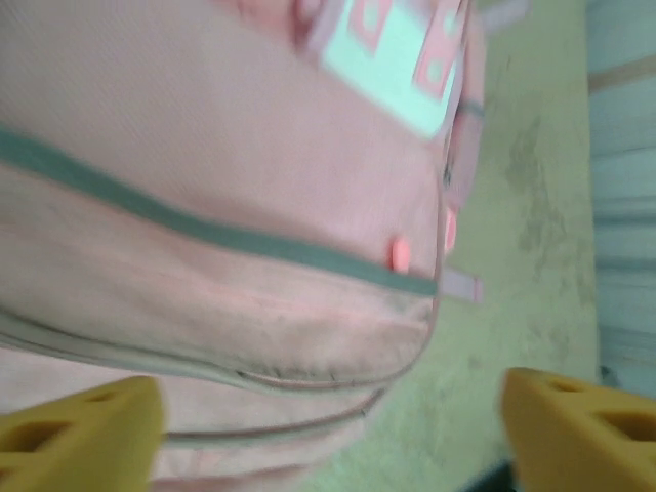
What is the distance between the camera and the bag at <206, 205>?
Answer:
Looks like 161 mm.
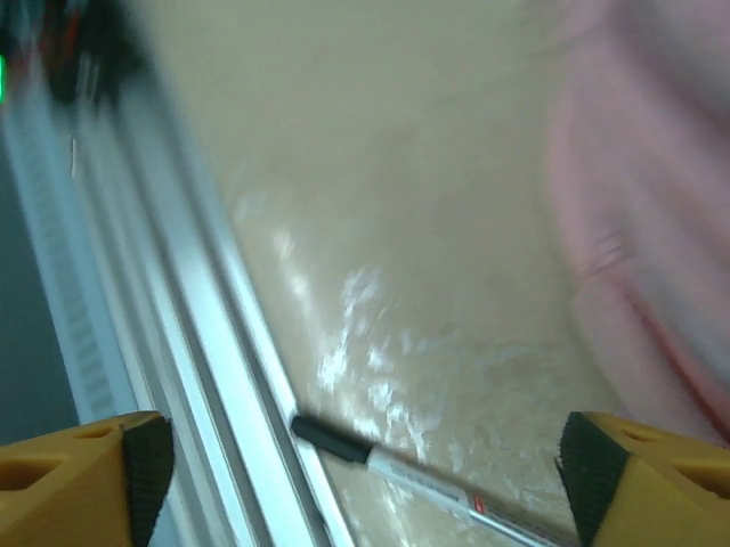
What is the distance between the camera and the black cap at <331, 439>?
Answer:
Looks like 205 mm.
